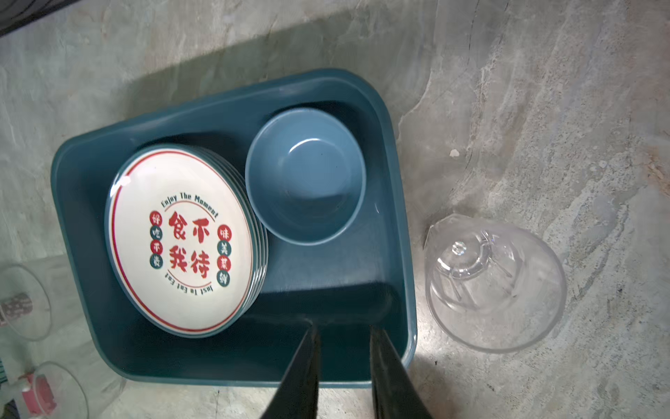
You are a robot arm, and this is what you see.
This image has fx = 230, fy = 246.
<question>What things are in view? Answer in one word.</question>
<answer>Tableware</answer>
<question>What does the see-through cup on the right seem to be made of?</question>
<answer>Clear glass or plastic</answer>
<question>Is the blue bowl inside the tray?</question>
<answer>Yes, the blue bowl is inside the tray.</answer>
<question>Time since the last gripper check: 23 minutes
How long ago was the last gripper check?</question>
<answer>The last gripper check was 23 minutes ago.</answer>
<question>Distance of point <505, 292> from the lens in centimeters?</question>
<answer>23.7 cm</answer>
